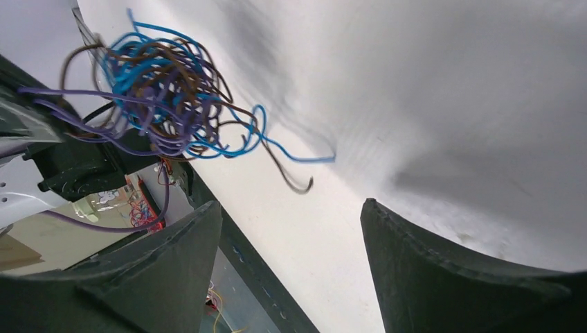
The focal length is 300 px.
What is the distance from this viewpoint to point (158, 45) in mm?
146

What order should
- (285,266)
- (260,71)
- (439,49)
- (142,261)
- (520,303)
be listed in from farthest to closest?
(285,266)
(260,71)
(439,49)
(142,261)
(520,303)

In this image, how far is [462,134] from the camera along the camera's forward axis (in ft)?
0.36

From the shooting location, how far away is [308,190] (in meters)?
0.21

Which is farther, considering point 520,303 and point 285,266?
point 285,266

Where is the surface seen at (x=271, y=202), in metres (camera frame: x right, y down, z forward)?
(-0.018, 0.032, 0.261)

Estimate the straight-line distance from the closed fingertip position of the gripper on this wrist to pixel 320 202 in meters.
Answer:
0.06

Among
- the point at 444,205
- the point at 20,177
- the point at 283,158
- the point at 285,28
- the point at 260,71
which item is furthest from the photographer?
the point at 20,177

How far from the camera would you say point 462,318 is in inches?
2.43

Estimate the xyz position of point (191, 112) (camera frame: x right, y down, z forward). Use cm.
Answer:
(-5.2, -2.8, 15.4)

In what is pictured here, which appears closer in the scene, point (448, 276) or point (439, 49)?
point (448, 276)

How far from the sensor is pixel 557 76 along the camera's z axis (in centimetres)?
8.2

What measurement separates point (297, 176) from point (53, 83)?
67.5cm

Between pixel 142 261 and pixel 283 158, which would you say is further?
pixel 283 158

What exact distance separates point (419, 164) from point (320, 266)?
0.477 ft

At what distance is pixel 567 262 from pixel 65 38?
0.77 m

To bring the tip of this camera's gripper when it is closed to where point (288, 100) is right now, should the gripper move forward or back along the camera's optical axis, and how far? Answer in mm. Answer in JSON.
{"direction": "forward", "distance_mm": 26}

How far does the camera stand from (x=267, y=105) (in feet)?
0.64

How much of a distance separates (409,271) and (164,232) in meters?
0.08

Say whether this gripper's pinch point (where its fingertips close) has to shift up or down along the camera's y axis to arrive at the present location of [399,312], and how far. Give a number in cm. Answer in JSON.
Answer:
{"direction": "down", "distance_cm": 3.1}

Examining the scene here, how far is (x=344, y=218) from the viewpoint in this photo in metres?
0.19

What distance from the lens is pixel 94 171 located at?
1.348 feet

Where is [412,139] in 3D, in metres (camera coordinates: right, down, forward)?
(0.051, -0.011, 0.125)

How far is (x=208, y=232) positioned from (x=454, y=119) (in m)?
0.11

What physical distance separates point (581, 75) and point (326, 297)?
0.23m

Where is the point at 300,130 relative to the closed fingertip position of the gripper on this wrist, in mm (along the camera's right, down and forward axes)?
(6, -40, 31)

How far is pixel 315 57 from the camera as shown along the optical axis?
144mm
